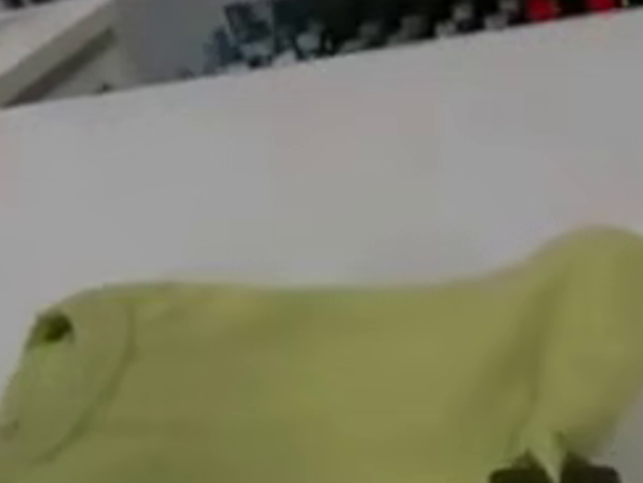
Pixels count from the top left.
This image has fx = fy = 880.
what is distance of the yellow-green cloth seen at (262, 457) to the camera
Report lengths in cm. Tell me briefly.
I'd estimate 29.4 cm.

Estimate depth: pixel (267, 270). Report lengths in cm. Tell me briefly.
Roughly 41.3 cm.

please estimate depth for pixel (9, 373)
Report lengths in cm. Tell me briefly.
Estimated at 42.2 cm.

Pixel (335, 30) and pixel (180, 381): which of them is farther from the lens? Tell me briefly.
Looks like pixel (335, 30).

